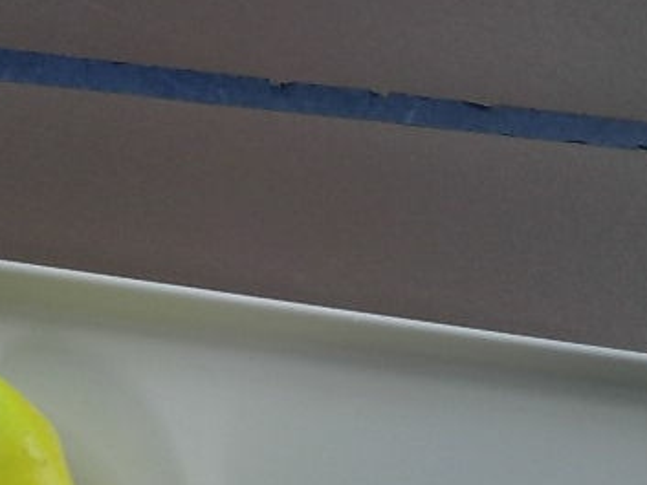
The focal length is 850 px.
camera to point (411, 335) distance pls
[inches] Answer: 9.2 in
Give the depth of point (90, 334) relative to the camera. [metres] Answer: 0.215 m
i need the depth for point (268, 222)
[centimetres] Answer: 23.9 cm
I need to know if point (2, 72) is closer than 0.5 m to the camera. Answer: yes
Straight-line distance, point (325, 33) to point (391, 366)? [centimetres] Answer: 10.2 cm
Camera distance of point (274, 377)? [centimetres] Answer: 22.6 cm
